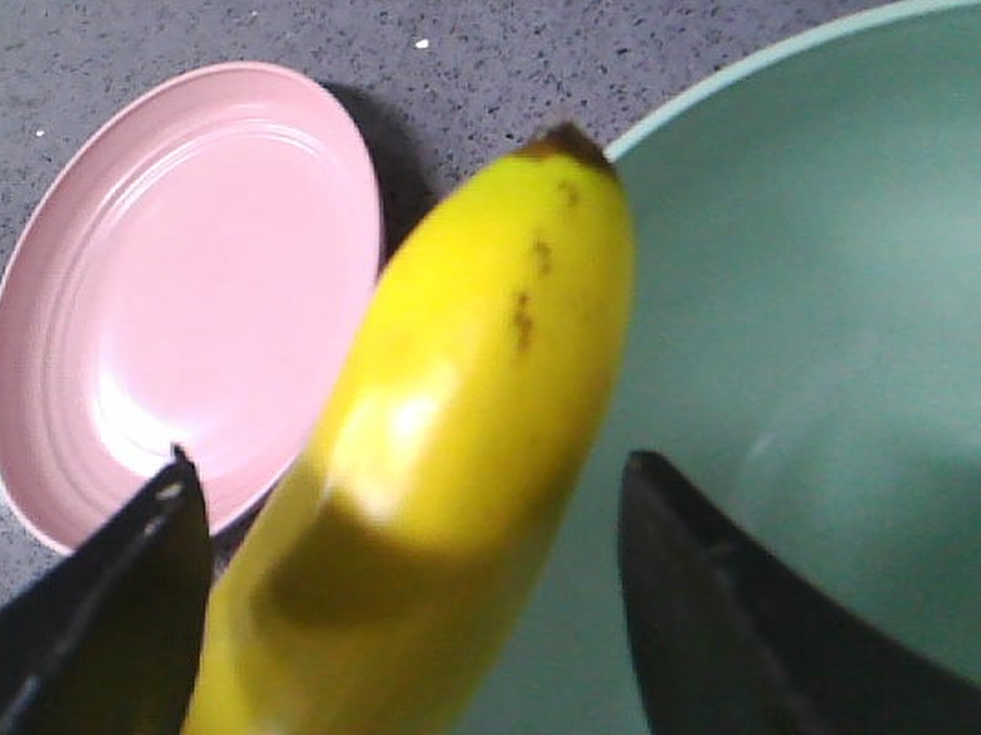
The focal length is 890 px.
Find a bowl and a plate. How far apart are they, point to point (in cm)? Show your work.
Bowl: at (798, 316), depth: about 21.4 cm
Plate: at (195, 297), depth: about 36.2 cm
Offset across the image: about 17.8 cm
Depth offset = 36.2 - 21.4 = 14.8 cm
Distance = sqrt(offset across the image^2 + depth offset^2) = sqrt(17.8^2 + 14.8^2) = 23.1 cm
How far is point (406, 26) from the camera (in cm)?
36.3
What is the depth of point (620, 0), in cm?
31.6
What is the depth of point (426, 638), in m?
0.11
